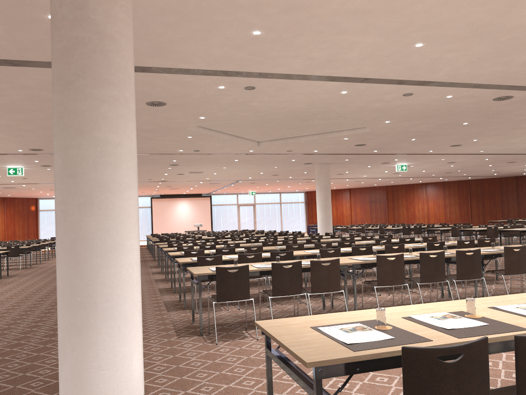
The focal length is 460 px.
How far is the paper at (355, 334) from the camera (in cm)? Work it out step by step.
Edge pixels: (317, 327), (393, 338)
True size ≈ 43.9 cm
Size in the image = √((393 - 317)² + (338 - 327)²) = 77 px
Distance = focal length × true size / size in the image = 460 × 43.9 / 77 = 262.3 cm
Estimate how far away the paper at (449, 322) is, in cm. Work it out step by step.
Edge pixels: (410, 315), (488, 324)
True size ≈ 48.7 cm
Size in the image = √((488 - 410)² + (324 - 315)²) = 79 px
Distance = focal length × true size / size in the image = 460 × 48.7 / 79 = 283.6 cm
